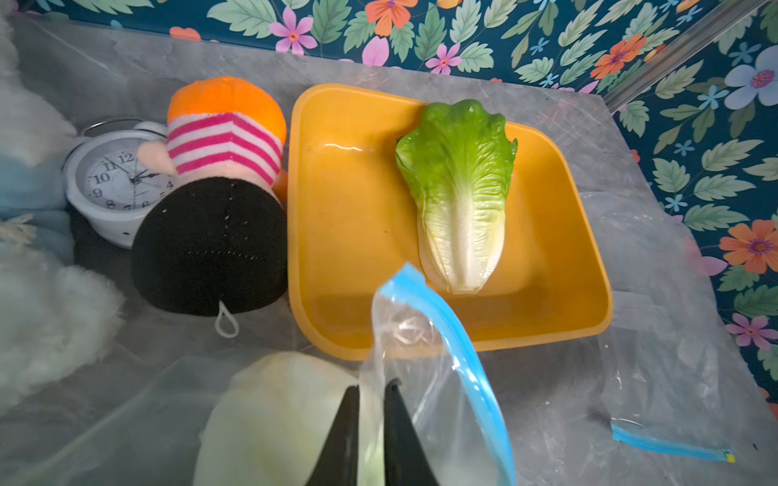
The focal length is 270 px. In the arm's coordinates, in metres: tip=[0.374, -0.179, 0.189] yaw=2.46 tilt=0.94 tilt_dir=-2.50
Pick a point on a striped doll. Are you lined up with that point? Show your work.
Striped doll: at (209, 247)
Spot straight below the gripper: (314, 386)
Offset right in the image ≈ -0.085 m
Offset up in the image ≈ 0.078 m
Image right, in the arm's axes = (cos(yaw), sin(yaw)) = (cos(2.46), sin(2.46)) = (-0.777, 0.630)
Image up, in the arm's axes = (-sin(yaw), cos(yaw)) = (-0.630, -0.777)
Move = offset right · image right + offset up · image up = -0.085 · (-0.777, 0.630) + 0.078 · (-0.630, -0.777) = (0.017, -0.114) m
Goal = tip + move = (0.374, -0.179) + (0.017, -0.114) = (0.391, -0.293) m
Length of the move = √(0.017² + (-0.114)²) = 0.115 m
Lined up (within 0.02 m)? 0.115 ≥ 0.02, so no
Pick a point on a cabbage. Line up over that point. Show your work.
Cabbage: at (458, 154)
Spot straight below the gripper: (314, 386)
Offset right in the image ≈ 0.111 m
Offset up in the image ≈ 0.195 m
Image right, in the arm's axes = (cos(yaw), sin(yaw)) = (cos(2.46), sin(2.46)) = (-0.777, 0.630)
Image up, in the arm's axes = (-sin(yaw), cos(yaw)) = (-0.630, -0.777)
Move = offset right · image right + offset up · image up = 0.111 · (-0.777, 0.630) + 0.195 · (-0.630, -0.777) = (-0.209, -0.082) m
Goal = tip + move = (0.374, -0.179) + (-0.209, -0.082) = (0.165, -0.261) m
Length of the move = √((-0.209)² + (-0.082)²) = 0.225 m
Lined up to begin with (within 0.02 m)? 0.225 ≥ 0.02, so no
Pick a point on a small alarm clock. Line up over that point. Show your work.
Small alarm clock: at (114, 189)
Spot straight below the gripper: (314, 386)
Offset right in the image ≈ -0.170 m
Offset up in the image ≈ 0.131 m
Image right, in the arm's axes = (cos(yaw), sin(yaw)) = (cos(2.46), sin(2.46)) = (-0.777, 0.630)
Image up, in the arm's axes = (-sin(yaw), cos(yaw)) = (-0.630, -0.777)
Move = offset right · image right + offset up · image up = -0.170 · (-0.777, 0.630) + 0.131 · (-0.630, -0.777) = (0.050, -0.209) m
Goal = tip + move = (0.374, -0.179) + (0.050, -0.209) = (0.424, -0.388) m
Length of the move = √(0.050² + (-0.209)²) = 0.215 m
Lined up to begin with (within 0.02 m)? 0.215 ≥ 0.02, so no
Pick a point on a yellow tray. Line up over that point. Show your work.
Yellow tray: at (544, 299)
Spot straight below the gripper: (314, 386)
Offset right in the image ≈ 0.282 m
Offset up in the image ≈ 0.091 m
Image right, in the arm's axes = (cos(yaw), sin(yaw)) = (cos(2.46), sin(2.46)) = (-0.777, 0.630)
Image up, in the arm's axes = (-sin(yaw), cos(yaw)) = (-0.630, -0.777)
Move = offset right · image right + offset up · image up = 0.282 · (-0.777, 0.630) + 0.091 · (-0.630, -0.777) = (-0.276, 0.107) m
Goal = tip + move = (0.374, -0.179) + (-0.276, 0.107) = (0.098, -0.072) m
Length of the move = √((-0.276)² + 0.107²) = 0.296 m
Lined up to begin with (within 0.02 m)? 0.296 ≥ 0.02, so no
